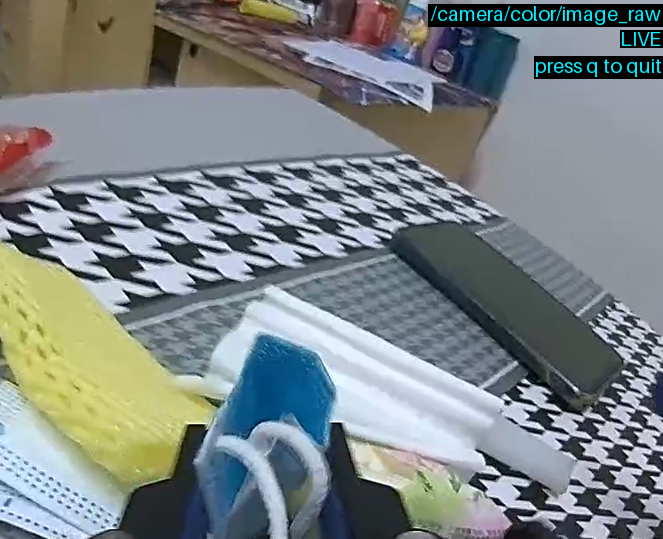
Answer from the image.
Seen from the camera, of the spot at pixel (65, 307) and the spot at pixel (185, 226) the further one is the spot at pixel (185, 226).
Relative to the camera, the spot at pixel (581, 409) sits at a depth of 275 millimetres.
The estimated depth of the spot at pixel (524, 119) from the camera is 1082 millimetres.
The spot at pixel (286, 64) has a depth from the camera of 726 millimetres.
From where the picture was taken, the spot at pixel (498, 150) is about 1140 millimetres away.
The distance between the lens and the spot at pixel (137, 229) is 281 millimetres.
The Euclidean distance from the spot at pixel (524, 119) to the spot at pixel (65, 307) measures 1082 millimetres.
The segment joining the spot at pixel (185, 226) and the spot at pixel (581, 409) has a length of 245 millimetres.
